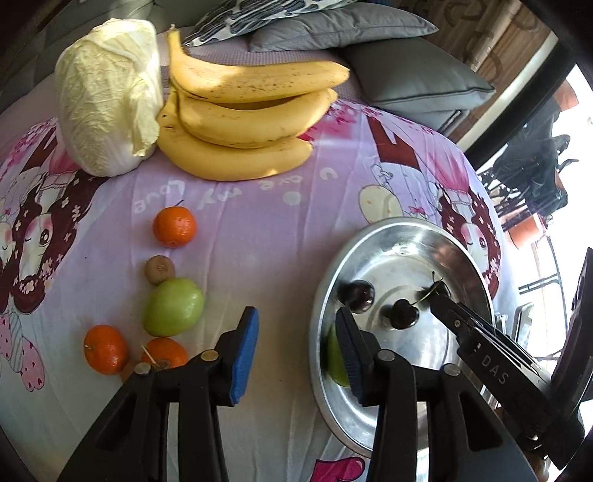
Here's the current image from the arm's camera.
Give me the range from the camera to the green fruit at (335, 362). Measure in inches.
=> 5.9 inches
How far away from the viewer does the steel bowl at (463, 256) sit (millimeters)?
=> 211 millimeters
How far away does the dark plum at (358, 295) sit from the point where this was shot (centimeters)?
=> 17.7 centimeters
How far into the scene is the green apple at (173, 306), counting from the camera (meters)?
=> 0.137 meters
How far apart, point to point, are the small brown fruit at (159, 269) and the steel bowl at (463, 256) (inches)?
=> 12.0 inches
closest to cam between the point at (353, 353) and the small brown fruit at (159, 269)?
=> the point at (353, 353)
